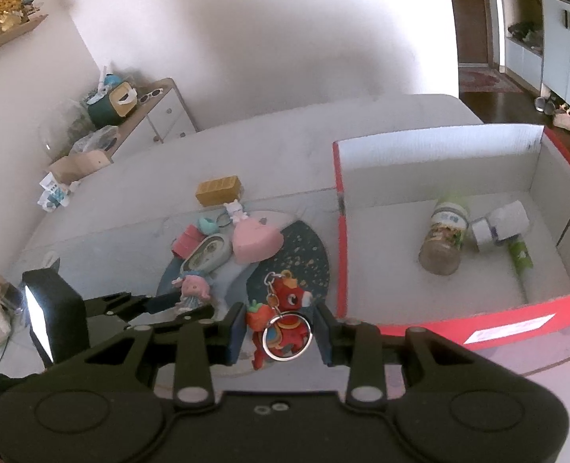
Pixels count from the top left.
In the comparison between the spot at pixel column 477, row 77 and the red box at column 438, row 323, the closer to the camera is the red box at column 438, row 323.
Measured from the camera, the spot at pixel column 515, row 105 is 162 centimeters away.
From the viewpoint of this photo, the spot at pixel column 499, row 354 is 20 centimeters away.
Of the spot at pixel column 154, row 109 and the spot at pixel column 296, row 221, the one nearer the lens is the spot at pixel column 296, row 221.
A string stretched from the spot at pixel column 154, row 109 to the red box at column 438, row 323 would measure 120 centimeters.
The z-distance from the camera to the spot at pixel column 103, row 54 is 103 centimeters.
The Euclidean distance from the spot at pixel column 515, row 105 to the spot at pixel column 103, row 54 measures 274 centimeters.
